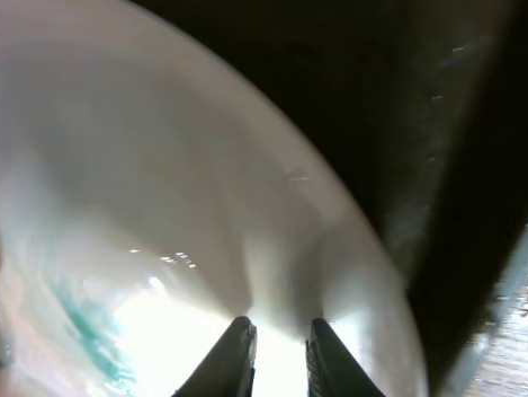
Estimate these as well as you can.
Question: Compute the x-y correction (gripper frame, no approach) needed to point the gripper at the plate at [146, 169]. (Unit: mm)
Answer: 36 mm to the left, 37 mm up

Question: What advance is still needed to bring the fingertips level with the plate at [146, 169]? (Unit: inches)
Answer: 0.9 in

